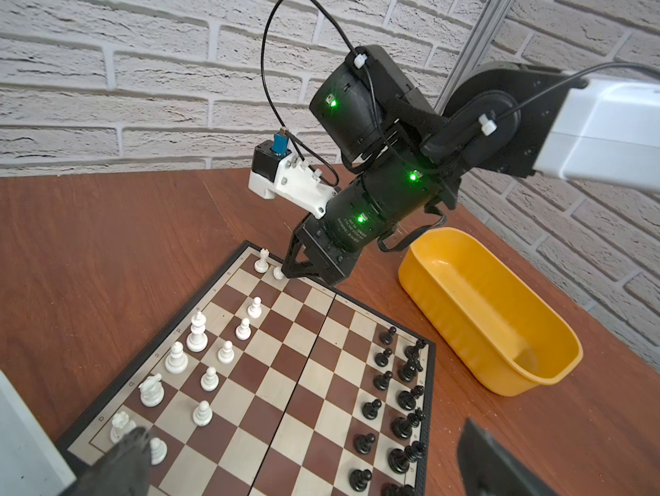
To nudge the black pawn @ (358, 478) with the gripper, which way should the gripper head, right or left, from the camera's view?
Right.
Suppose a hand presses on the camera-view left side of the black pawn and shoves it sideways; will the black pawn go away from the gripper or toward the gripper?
Away from the gripper.
